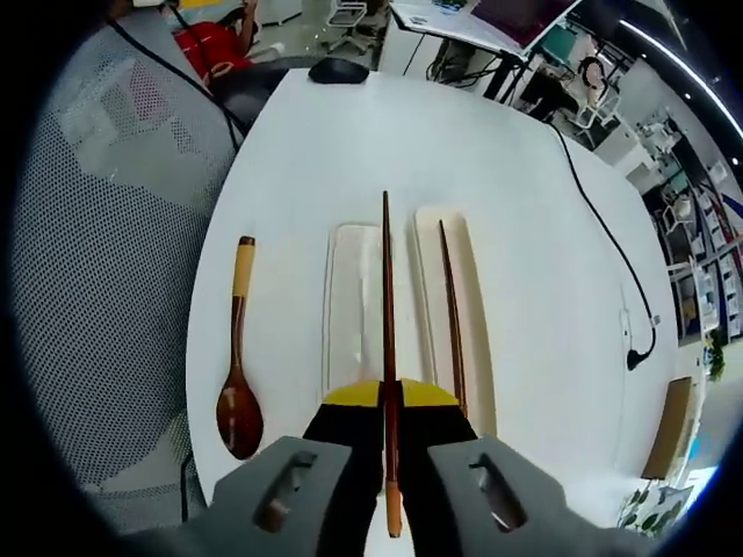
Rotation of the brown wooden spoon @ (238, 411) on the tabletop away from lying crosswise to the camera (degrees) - 88°
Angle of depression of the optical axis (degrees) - 70°
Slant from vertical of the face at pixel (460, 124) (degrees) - 90°
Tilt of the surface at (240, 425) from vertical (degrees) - 76°
